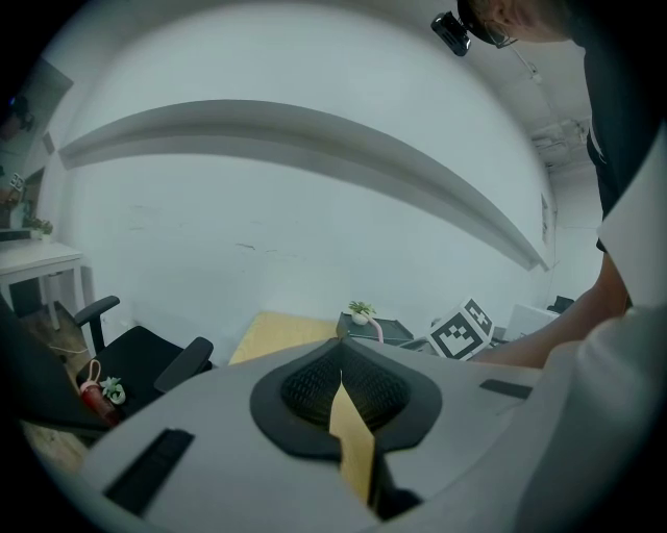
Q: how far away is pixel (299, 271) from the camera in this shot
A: approx. 61.9 centimetres
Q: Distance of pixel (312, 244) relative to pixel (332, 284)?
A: approx. 19.0 centimetres
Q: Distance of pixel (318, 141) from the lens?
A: approx. 56.2 centimetres
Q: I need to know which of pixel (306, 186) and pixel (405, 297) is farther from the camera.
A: pixel (405, 297)
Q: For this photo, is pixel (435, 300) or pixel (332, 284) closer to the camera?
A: pixel (332, 284)
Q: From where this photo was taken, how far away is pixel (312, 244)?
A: approx. 61.5 centimetres
